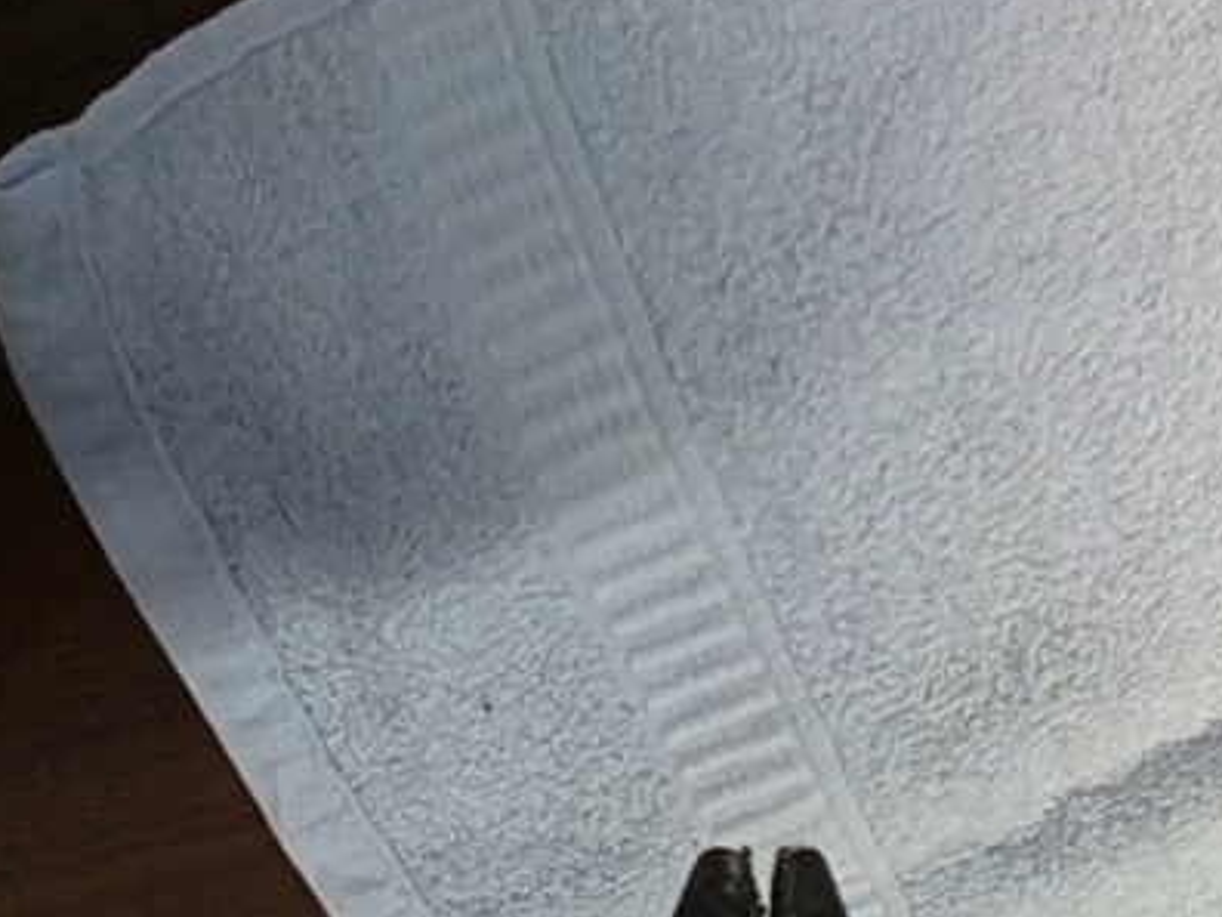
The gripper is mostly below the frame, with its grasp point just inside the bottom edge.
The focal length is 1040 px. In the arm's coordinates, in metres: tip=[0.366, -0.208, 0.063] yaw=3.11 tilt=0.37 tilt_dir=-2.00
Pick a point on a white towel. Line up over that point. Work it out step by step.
White towel: at (951, 319)
Going straight down, the gripper lands at: (703, 692)
Gap right in the picture ≈ 0.034 m
Gap up in the picture ≈ 0.054 m
Picture right, in the arm's axes = (cos(yaw), sin(yaw)) = (cos(3.11), sin(3.11)) = (-1.000, 0.032)
Picture up, in the arm's axes = (-sin(yaw), cos(yaw)) = (-0.032, -1.000)
Move = gap right × picture right + gap up × picture up = 0.034 × (-1.000, 0.032) + 0.054 × (-0.032, -1.000) = (-0.036, -0.053) m
Goal = tip + move = (0.366, -0.208) + (-0.036, -0.053) = (0.330, -0.261) m
Distance to move = √((-0.036)² + (-0.053)²) = 0.064 m
Already lined up (within 0.02 m)? 0.064 ≥ 0.02, so no
